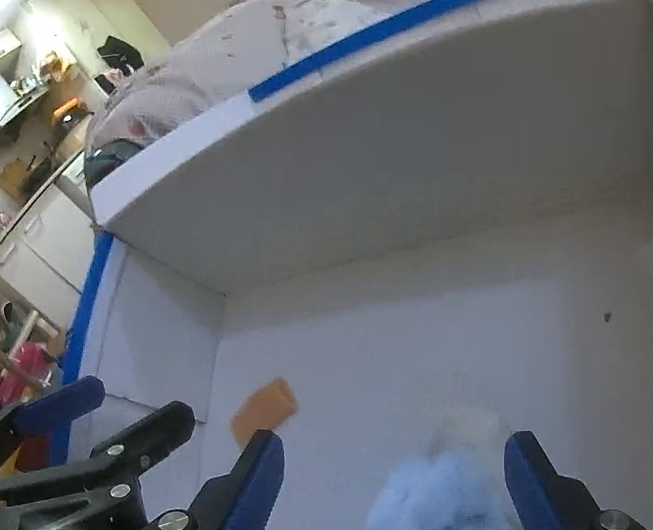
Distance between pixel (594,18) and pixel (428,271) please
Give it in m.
My estimate is 0.166m.

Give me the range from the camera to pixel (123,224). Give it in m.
It's roughly 0.267m from the lens.

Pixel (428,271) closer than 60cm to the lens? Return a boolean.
True

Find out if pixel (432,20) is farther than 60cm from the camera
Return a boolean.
False

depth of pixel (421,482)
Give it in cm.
The depth is 13.4cm.

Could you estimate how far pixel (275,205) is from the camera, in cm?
Around 24.0cm.

